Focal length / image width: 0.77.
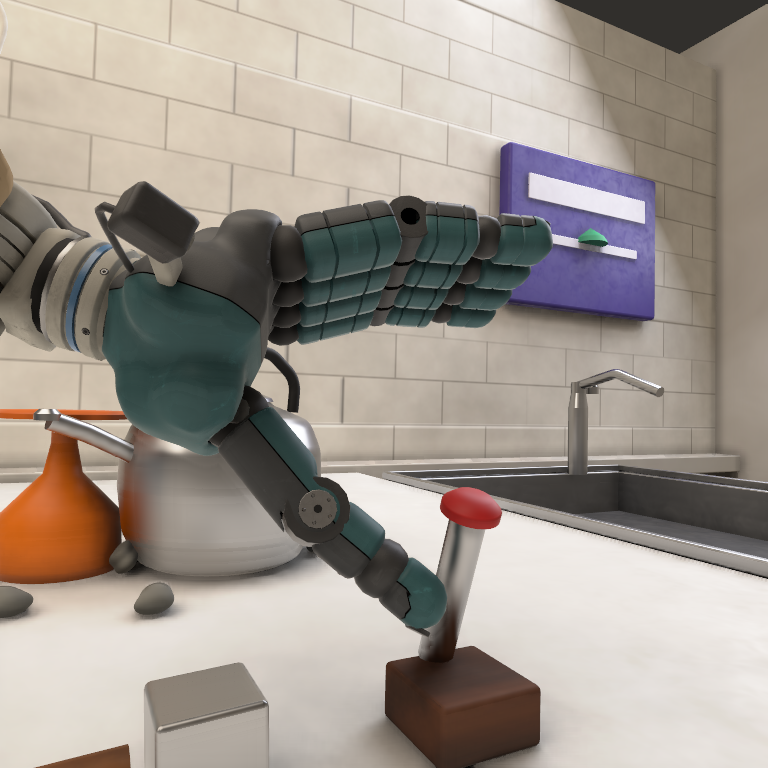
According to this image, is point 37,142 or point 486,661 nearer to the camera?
point 486,661

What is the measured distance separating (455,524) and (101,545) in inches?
16.61

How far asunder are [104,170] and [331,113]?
614mm

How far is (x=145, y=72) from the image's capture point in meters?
1.425

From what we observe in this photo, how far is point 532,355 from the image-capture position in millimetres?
1942

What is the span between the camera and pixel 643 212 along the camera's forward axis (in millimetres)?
2101

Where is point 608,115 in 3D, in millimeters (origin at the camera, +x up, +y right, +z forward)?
(947, 792, 2124)

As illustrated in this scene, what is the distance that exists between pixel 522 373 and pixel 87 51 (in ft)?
4.724

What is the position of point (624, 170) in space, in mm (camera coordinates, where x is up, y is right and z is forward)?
(764, 861, 2155)

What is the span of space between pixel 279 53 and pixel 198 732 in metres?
1.686

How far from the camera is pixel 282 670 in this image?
15.09 inches

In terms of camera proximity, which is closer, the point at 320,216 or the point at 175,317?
the point at 175,317

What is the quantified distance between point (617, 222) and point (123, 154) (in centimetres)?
154.8

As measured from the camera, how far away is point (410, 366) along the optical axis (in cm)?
173.5

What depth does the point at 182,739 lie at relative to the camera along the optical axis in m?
0.233

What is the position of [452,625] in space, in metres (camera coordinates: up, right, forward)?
(-0.130, 0.037, 0.324)

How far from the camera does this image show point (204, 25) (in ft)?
4.889

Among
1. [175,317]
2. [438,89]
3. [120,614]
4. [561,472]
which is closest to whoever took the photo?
[175,317]

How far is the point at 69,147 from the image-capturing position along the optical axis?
1.348 m

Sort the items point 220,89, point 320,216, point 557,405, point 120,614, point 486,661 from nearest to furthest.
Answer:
point 320,216 → point 486,661 → point 120,614 → point 220,89 → point 557,405

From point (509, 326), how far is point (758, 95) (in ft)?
4.562

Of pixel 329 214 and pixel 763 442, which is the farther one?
pixel 763 442

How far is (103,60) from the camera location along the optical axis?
4.540ft
